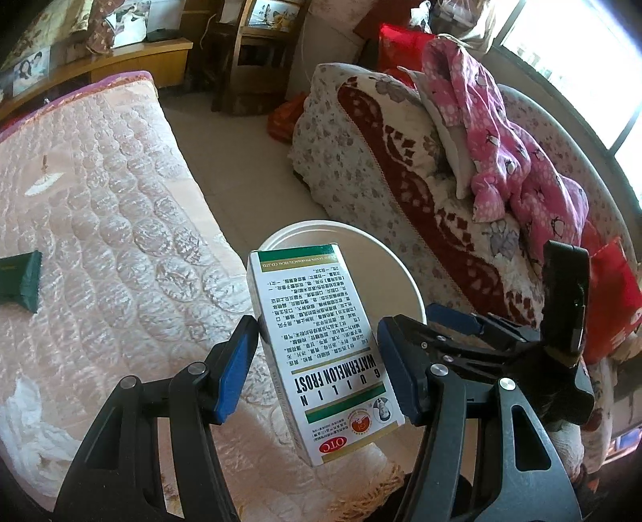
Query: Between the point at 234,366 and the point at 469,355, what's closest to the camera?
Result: Looks like the point at 234,366.
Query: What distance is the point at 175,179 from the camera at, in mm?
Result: The point at 175,179 sits about 217 mm away.
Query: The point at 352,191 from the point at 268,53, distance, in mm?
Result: I'd say 1042 mm.
